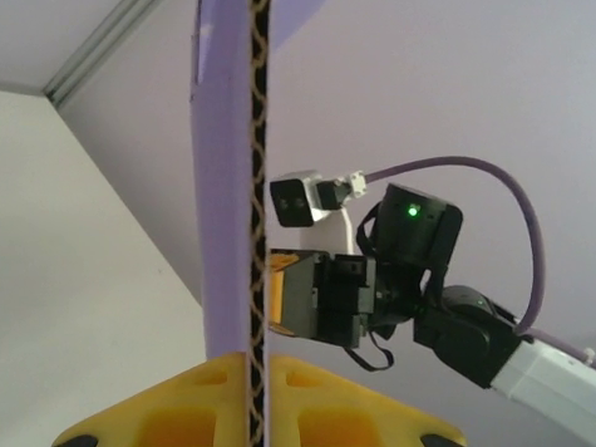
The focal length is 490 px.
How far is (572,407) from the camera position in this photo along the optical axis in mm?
395

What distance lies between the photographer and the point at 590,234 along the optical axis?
69.8cm

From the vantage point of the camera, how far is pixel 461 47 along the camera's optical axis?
2.216ft

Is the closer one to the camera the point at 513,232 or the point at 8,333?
the point at 8,333

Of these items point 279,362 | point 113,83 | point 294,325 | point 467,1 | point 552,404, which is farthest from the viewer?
point 113,83

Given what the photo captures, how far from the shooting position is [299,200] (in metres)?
0.371

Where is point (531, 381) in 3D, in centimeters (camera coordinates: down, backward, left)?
(11.9, -39.6, -17.7)

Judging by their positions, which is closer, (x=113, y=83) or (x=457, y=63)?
(x=457, y=63)

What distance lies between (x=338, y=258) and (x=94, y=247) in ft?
1.287

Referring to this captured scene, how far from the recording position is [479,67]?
0.677 m

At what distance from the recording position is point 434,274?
0.405 meters

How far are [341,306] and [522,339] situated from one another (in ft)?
0.495

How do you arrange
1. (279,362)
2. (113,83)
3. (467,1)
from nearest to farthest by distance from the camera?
(279,362), (467,1), (113,83)

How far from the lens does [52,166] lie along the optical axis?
25.64 inches

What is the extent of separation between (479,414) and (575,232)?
0.306 meters

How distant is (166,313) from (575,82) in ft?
2.038

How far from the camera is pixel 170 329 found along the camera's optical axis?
646 mm

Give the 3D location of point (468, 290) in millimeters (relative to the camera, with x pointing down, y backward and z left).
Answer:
(57, -437, -145)

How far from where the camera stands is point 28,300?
0.482 metres

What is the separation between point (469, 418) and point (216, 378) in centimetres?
80.4

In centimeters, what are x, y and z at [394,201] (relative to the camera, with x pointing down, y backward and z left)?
(-1.8, -40.1, -7.6)

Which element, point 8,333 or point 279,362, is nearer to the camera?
point 279,362

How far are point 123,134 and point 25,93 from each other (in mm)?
174
